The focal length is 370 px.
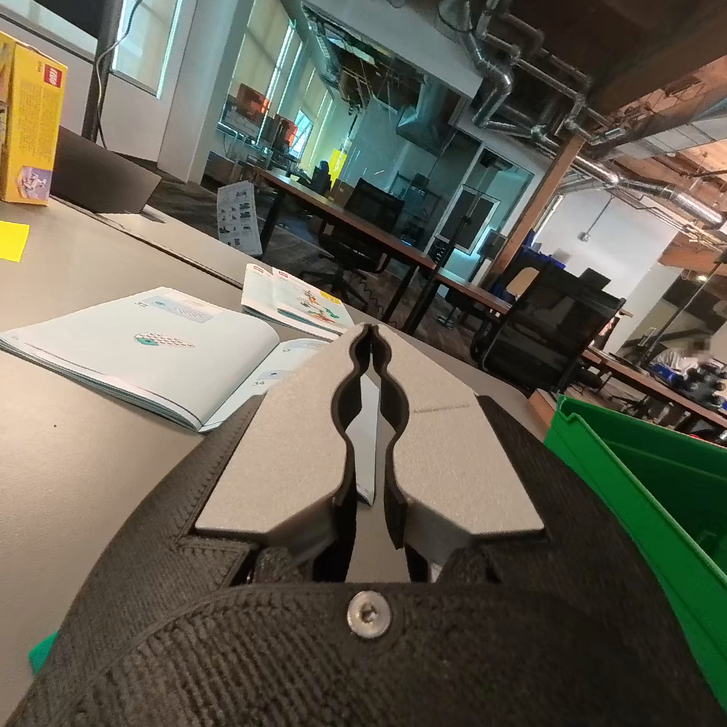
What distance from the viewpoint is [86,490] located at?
0.549 ft

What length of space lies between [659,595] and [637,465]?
0.331 metres

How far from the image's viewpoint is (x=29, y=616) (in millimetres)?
124

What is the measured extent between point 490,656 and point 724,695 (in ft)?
0.590

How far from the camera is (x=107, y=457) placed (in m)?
0.186

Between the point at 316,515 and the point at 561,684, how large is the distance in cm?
4.2

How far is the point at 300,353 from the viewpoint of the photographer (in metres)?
0.338

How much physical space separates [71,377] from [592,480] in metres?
0.331

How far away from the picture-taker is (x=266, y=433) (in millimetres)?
86

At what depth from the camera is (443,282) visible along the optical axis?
229.2 centimetres

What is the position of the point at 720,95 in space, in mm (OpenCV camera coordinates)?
(2762, -2074, 2745)

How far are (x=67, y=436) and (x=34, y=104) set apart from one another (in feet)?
1.223

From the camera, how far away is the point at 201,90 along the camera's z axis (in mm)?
4408

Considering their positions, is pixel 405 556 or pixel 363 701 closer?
pixel 363 701

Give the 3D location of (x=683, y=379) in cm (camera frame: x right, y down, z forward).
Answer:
(241.3, 11.6, 270.5)

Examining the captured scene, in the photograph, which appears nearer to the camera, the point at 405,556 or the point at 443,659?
the point at 443,659

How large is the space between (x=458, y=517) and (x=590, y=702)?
0.028 metres

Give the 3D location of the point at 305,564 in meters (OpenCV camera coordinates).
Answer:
(-0.012, 0.041, 0.076)

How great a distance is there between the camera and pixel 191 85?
439.8 centimetres

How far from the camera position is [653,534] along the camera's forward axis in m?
0.185
